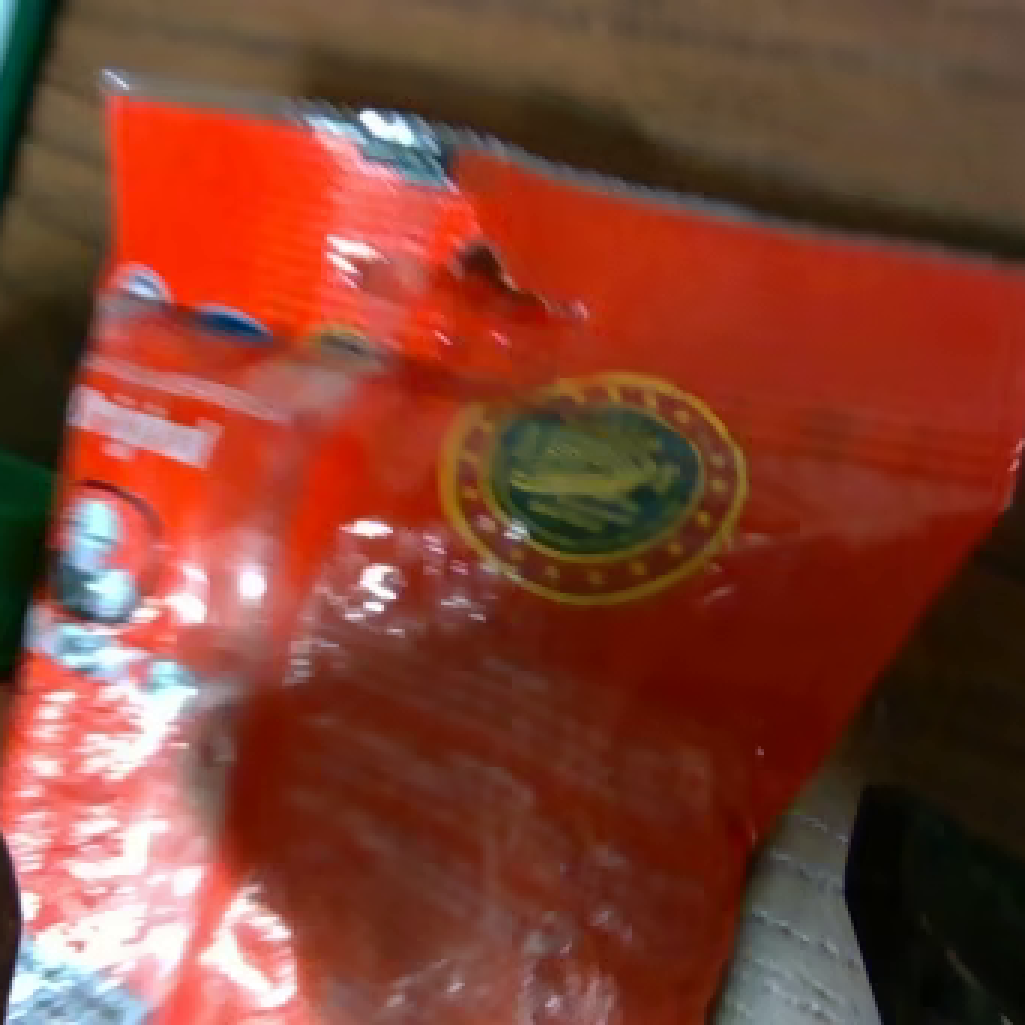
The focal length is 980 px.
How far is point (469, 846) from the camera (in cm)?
9.7
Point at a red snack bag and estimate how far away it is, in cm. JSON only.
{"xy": [546, 439], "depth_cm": 9.9}
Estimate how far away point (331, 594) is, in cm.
10.2
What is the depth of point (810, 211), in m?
0.117
